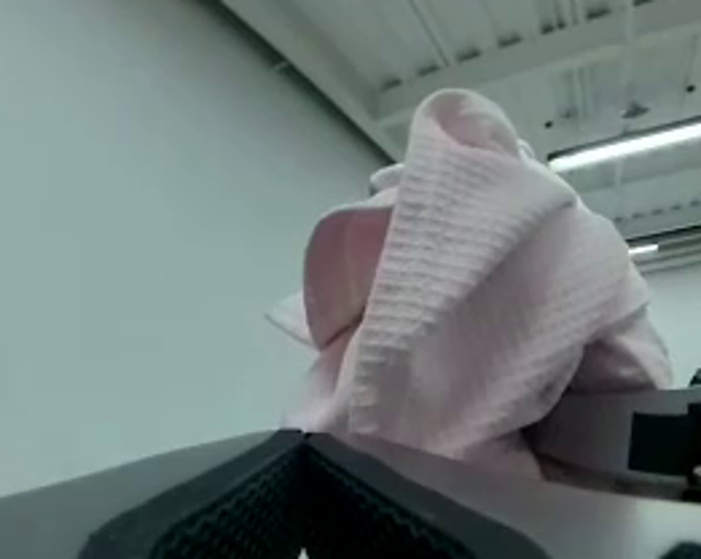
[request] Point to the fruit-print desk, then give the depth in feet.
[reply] Fruit-print desk not found.
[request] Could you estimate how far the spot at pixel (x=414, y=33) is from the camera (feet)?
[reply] 6.0 feet.
